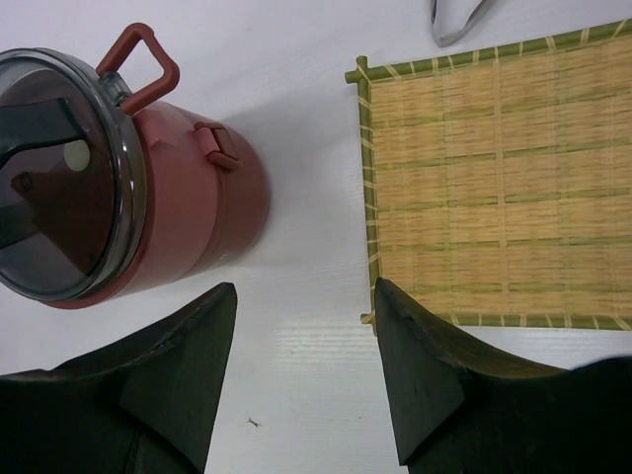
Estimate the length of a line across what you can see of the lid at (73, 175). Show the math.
True span ≈ 13.1 cm
Endpoints: (73, 58), (73, 297)
Span in the image = 297 - 58 = 239 px
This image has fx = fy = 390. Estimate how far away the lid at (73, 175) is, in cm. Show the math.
Distance from the camera = focal length * true span / span in the image = 390 * 13.1 / 239 = 21.4 cm
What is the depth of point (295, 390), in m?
0.378
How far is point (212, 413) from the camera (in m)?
0.118
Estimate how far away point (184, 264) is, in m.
0.268
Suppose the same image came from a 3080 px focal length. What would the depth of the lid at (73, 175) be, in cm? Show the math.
Distance from the camera = focal length * true span / span in the image = 3080 * 13.1 / 239 = 168.8 cm
